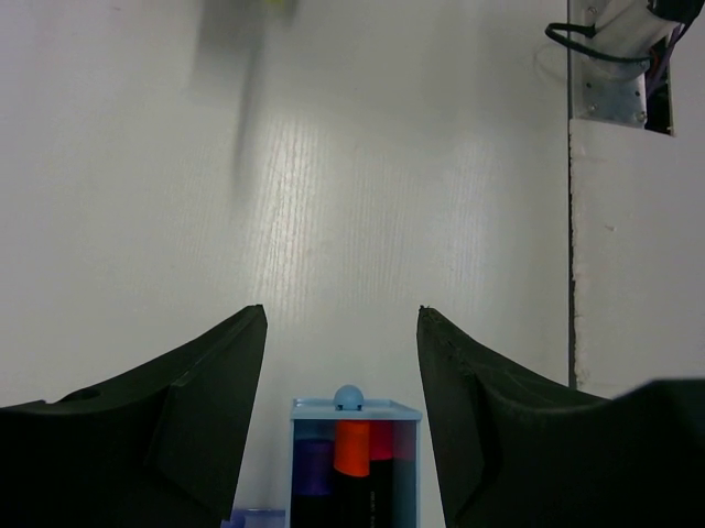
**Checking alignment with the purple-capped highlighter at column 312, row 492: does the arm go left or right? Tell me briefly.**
Left!

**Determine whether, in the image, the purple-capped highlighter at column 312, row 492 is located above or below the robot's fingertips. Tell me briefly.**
In the image, the purple-capped highlighter at column 312, row 492 is below the robot's fingertips.

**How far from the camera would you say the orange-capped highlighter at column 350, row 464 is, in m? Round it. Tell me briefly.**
It's about 0.27 meters away.

